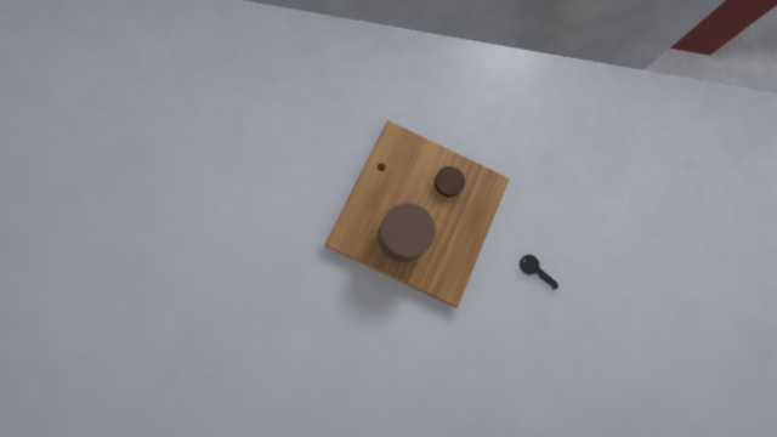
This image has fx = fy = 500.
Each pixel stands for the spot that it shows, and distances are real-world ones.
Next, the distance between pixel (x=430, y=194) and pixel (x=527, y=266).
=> 5 in
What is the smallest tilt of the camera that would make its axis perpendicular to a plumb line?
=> 73°
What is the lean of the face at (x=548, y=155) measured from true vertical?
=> 90°
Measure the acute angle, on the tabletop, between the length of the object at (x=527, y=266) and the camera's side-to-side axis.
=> 49°
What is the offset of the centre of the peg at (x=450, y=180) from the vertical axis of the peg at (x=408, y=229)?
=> 3 in
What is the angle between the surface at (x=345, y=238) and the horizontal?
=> 0°
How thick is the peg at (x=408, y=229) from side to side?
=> 2 in
